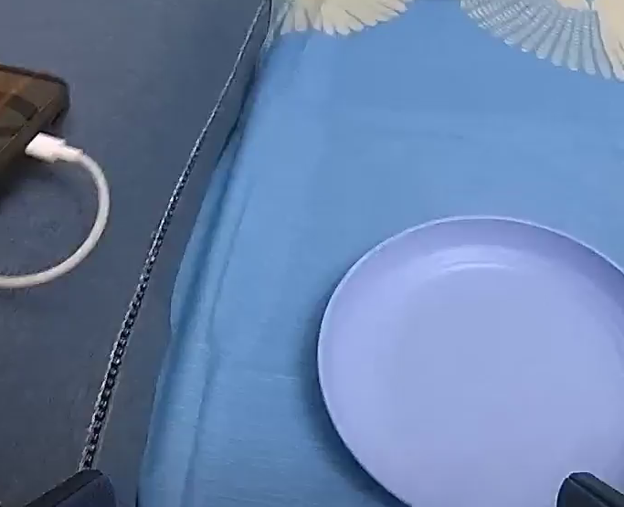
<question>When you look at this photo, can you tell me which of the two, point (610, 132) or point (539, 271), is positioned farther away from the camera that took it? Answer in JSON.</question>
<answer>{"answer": "point (610, 132)"}</answer>
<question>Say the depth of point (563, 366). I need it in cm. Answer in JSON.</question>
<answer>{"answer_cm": 36.0}</answer>
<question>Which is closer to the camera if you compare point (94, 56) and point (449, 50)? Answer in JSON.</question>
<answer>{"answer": "point (94, 56)"}</answer>
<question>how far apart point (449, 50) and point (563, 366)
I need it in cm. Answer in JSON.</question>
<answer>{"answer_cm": 32.6}</answer>
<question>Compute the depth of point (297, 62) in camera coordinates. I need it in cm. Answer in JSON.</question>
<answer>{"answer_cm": 55.8}</answer>
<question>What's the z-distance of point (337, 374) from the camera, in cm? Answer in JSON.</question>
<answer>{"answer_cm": 34.9}</answer>
